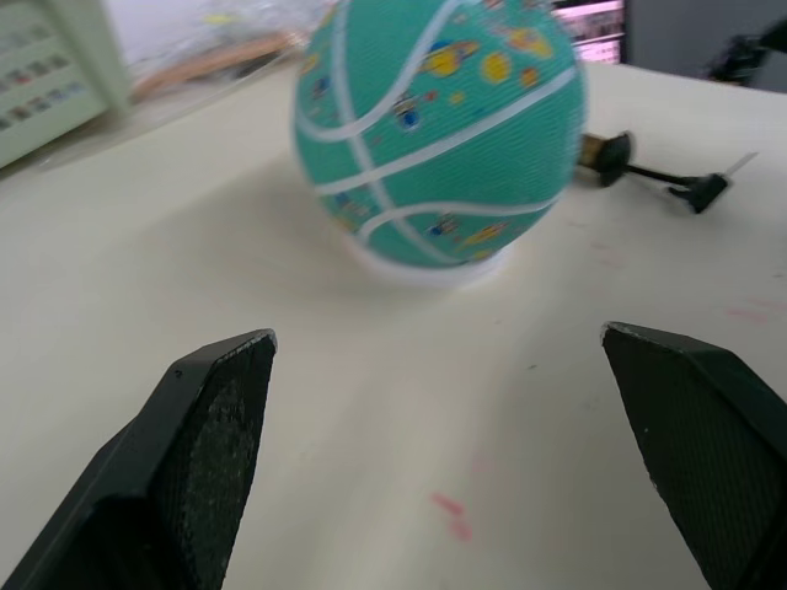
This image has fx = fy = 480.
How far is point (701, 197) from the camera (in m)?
0.36
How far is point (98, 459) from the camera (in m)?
0.06
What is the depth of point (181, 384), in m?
0.07
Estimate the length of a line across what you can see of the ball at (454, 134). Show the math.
Actual size ≈ 14.8 cm
Endpoints: (295, 134), (581, 134)
Size in pixels = 581 − 295 = 286 px
